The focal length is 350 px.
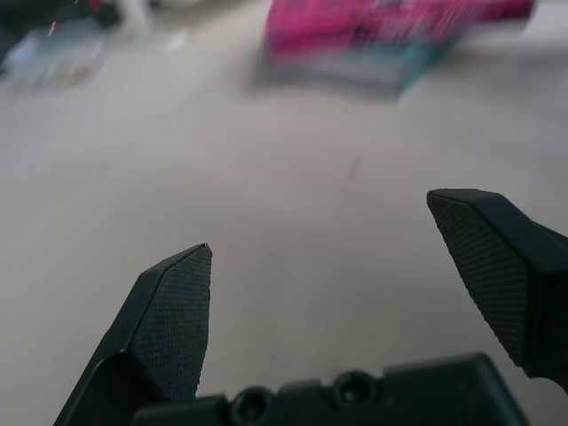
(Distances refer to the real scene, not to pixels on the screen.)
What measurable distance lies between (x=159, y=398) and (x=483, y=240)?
0.244 feet

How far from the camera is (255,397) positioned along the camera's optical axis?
5.8cm

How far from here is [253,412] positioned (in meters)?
0.057

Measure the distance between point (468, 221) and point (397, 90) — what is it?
0.849 feet

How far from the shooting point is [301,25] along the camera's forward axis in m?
0.308

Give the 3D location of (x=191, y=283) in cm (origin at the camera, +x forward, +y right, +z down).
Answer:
(9.2, -2.5, 1.8)

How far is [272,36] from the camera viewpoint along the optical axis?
320 millimetres

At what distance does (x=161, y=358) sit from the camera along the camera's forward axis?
7.0 centimetres

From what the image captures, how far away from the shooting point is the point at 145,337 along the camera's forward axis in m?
0.066

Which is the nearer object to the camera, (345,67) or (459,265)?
(459,265)

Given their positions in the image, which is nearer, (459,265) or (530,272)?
(530,272)

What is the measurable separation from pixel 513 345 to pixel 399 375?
0.118ft

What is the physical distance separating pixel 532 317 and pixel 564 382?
0.012 metres

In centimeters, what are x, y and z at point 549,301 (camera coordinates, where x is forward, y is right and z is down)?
(6.0, 4.7, 1.5)

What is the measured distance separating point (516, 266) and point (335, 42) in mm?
298

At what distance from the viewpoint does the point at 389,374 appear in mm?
51

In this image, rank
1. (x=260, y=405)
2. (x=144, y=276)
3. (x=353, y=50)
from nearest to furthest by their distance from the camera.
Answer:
1. (x=260, y=405)
2. (x=144, y=276)
3. (x=353, y=50)

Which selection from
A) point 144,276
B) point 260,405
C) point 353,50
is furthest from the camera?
point 353,50

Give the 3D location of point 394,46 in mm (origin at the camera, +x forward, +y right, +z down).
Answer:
(298, 95, -145)

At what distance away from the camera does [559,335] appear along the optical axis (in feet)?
0.199

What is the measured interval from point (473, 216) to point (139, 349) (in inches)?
2.93

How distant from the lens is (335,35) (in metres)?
0.308
